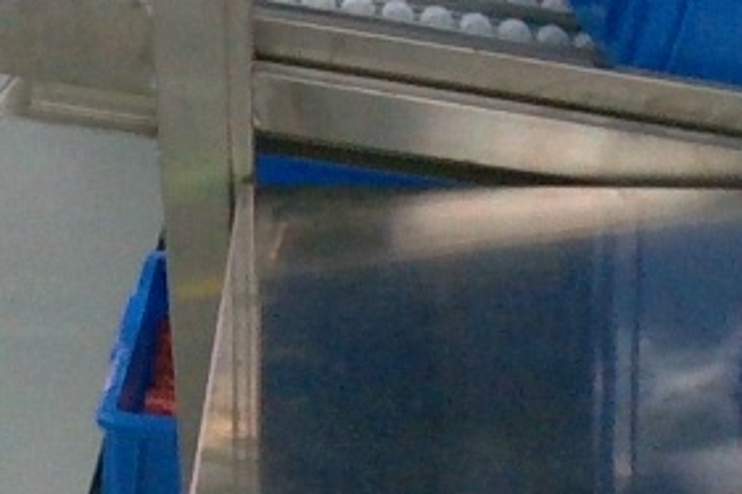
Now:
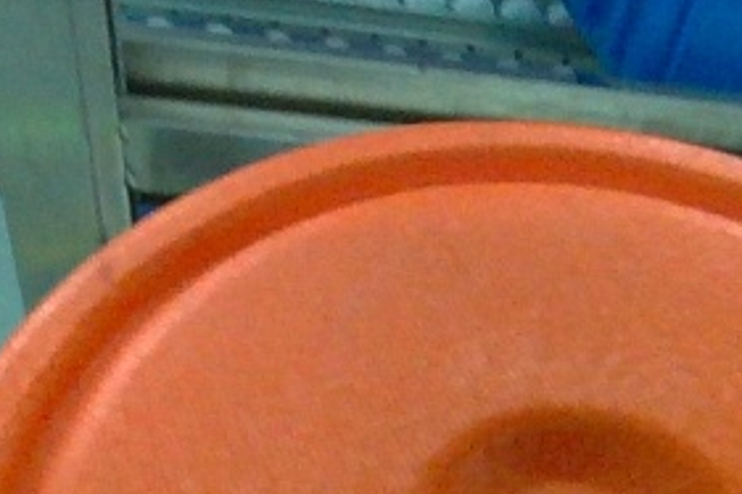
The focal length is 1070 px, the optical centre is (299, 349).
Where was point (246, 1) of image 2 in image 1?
[335, 16]
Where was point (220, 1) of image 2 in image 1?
[312, 16]
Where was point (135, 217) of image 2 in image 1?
[255, 153]
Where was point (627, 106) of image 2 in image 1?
[633, 86]
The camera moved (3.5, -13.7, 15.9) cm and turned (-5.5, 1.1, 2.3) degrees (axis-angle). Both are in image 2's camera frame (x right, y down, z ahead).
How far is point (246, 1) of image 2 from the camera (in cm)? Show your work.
In image 1: (335, 16)
Lens distortion: small
With the camera's turn undone = (335, 16) rotated by (5.5, -1.1, -2.3) degrees = (299, -101)
Shift in y = -101 − 1 = -102 px
Pixels from centre = -101 − 349 = -450 px
Depth = (focal length × move down − pixels from centre × move ahead) ÷ shift = (1070 × (-13.7) − (-450) × 15.9) ÷ (-102) = (-14659 − (-7155)) ÷ (-102) = -7504 ÷ (-102) = 73.6 cm
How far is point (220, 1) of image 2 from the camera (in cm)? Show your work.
In image 1: (312, 16)
Lens distortion: small
With the camera's turn undone = (312, 16) rotated by (5.5, -1.1, -2.3) degrees = (276, -100)
Shift in y = -100 − 1 = -101 px
Pixels from centre = -100 − 349 = -449 px
Depth = (focal length × move down − pixels from centre × move ahead) ÷ shift = (1070 × (-13.7) − (-449) × 15.9) ÷ (-101) = (-14659 − (-7139.1)) ÷ (-101) = -7519.9 ÷ (-101) = 74.5 cm
